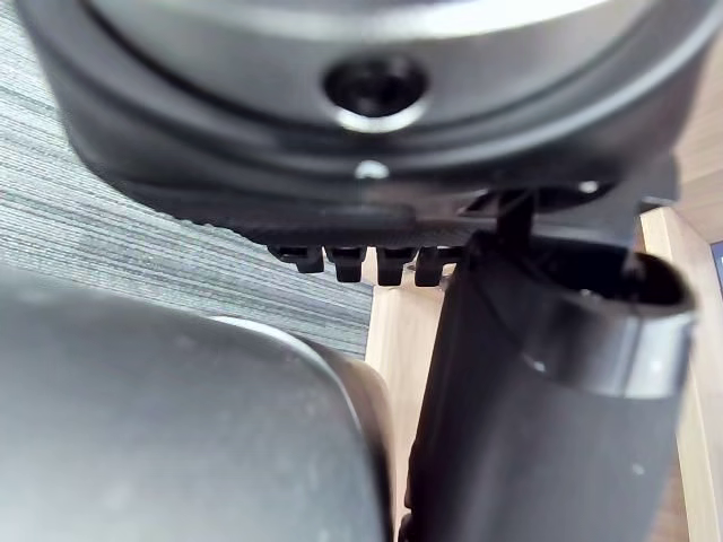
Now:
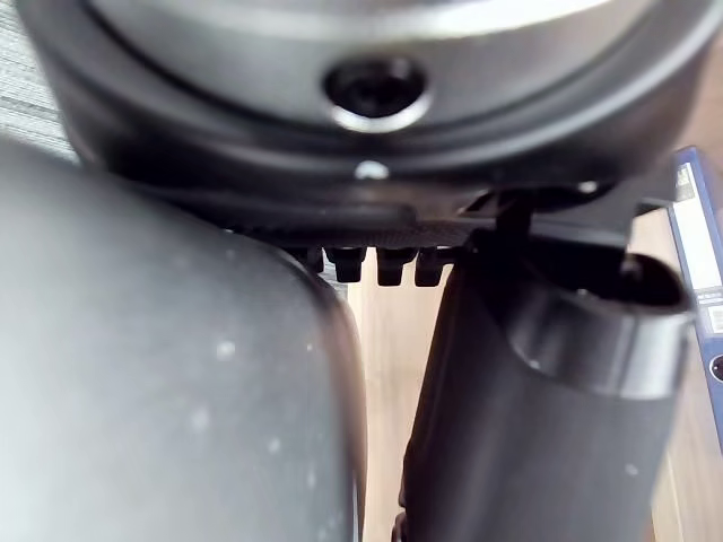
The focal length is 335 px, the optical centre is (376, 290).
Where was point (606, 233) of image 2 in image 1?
on the gripper
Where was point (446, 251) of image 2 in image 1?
on the gripper
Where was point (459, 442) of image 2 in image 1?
on the gripper
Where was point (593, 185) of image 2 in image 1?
on the gripper
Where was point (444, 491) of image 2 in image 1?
on the gripper
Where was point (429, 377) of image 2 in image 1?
on the gripper
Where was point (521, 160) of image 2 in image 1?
on the gripper
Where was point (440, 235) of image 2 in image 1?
on the gripper
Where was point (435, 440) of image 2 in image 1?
on the gripper
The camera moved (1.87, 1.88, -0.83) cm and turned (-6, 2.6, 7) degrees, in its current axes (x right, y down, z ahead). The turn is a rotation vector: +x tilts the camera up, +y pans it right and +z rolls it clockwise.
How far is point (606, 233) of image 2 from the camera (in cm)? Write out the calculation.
Same point in image 1: it moves with the camera, so can't triangulate
Estimated depth ≈ 5.4 cm
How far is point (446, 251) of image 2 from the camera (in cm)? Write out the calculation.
Same point in image 1: it moves with the camera, so can't triangulate
Estimated depth ≈ 10.0 cm
